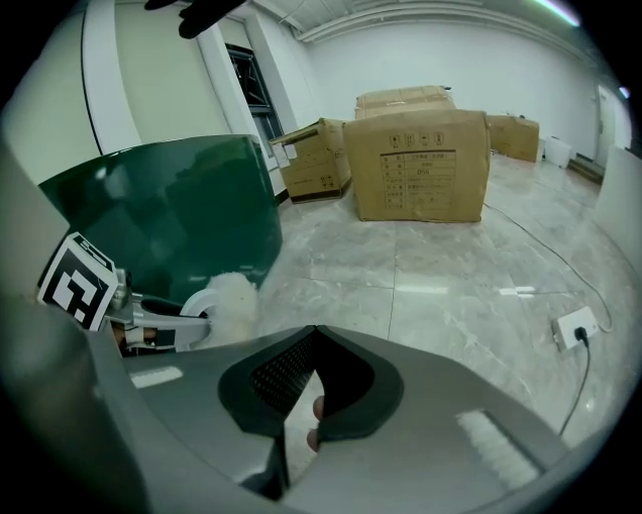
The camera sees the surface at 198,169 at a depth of 0.276 metres.
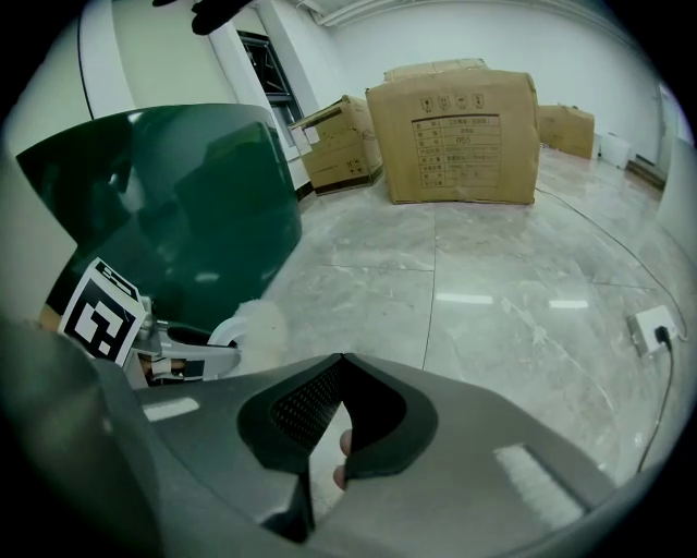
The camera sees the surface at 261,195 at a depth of 0.444 metres.
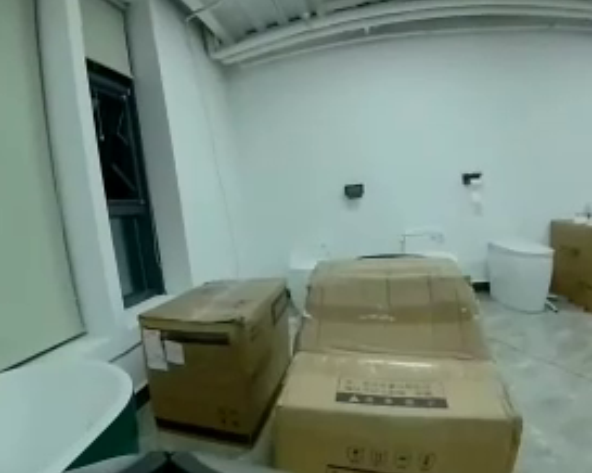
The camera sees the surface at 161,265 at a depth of 2.027 metres.
